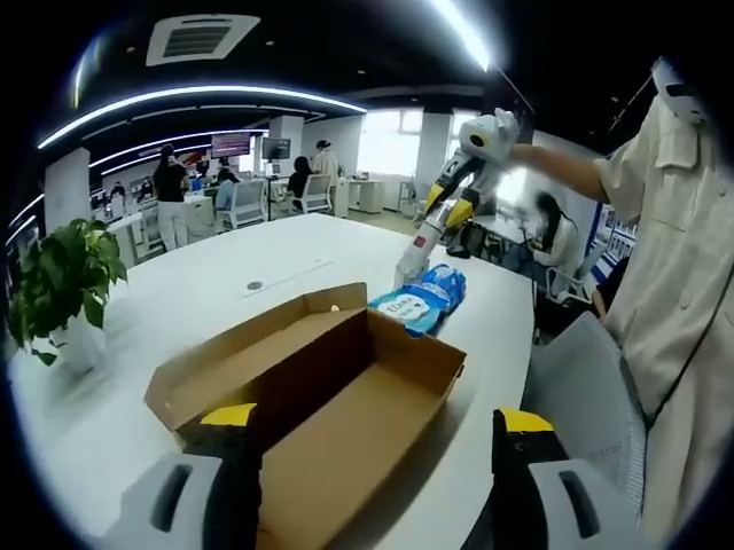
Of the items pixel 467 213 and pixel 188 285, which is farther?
pixel 188 285

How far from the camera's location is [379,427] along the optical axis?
10.58 inches

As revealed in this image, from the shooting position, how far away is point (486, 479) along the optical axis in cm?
20.6

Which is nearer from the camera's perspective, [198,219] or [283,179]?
[198,219]

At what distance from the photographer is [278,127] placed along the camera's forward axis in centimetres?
446.8

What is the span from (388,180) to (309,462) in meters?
5.192

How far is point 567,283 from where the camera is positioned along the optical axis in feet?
4.475

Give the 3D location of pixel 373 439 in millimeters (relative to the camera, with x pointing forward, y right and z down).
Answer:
(254, -6, 169)

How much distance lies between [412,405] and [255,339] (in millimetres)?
264

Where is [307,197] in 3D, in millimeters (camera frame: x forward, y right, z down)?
(2766, -887, -1266)

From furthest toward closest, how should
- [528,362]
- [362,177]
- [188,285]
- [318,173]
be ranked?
[362,177] → [318,173] → [188,285] → [528,362]

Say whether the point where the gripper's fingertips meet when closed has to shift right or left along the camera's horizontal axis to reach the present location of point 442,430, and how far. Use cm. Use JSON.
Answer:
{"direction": "right", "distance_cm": 8.5}

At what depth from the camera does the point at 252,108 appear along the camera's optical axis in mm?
3504

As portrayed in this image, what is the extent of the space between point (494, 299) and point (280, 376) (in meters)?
0.557

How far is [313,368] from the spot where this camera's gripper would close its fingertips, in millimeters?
174

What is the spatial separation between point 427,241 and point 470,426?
0.869 ft

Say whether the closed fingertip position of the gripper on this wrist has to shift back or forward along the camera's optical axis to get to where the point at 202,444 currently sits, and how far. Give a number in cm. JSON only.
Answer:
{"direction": "back", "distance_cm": 6.8}

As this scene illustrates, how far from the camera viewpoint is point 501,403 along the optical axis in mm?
309

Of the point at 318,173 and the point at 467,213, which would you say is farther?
the point at 318,173

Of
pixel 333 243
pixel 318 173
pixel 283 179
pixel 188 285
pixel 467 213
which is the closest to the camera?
pixel 467 213

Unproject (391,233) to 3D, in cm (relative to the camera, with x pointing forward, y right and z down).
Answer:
(102.4, 5.7, -28.2)

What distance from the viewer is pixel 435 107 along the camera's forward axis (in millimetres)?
3503

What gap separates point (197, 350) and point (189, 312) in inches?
8.18

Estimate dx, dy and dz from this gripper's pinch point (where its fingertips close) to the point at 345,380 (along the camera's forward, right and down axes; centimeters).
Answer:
(20.4, -4.4, 6.7)

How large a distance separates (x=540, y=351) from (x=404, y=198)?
470.8cm

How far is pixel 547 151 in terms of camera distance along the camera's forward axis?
0.289 m

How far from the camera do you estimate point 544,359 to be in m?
0.375
